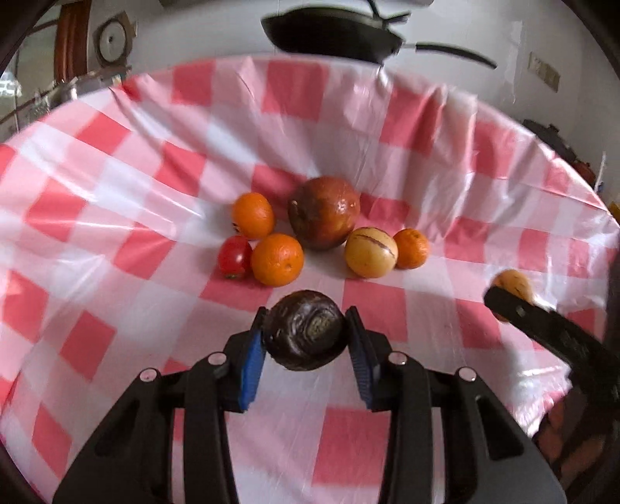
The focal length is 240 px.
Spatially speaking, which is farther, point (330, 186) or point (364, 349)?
point (330, 186)

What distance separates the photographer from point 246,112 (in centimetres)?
19.3

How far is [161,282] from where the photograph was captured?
18.2 centimetres

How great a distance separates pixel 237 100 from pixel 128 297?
0.21 m

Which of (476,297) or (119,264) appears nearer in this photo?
(119,264)

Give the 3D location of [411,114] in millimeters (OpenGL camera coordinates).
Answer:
(87, 121, -165)

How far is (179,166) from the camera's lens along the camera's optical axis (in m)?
0.22

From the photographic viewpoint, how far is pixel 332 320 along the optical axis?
105 millimetres

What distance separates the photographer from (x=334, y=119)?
184 mm

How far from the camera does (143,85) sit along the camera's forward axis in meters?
0.17

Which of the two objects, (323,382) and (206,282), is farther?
(206,282)

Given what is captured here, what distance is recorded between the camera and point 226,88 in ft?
0.58

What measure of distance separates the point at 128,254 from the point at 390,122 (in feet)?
0.90

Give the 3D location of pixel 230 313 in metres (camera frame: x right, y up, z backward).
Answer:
(-0.060, -0.043, -0.171)

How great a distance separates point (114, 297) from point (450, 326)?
0.993 ft

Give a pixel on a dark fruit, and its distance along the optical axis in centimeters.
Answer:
(304, 335), 9.6 centimeters

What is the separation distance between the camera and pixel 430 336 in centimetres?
17.0

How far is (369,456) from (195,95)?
335 millimetres
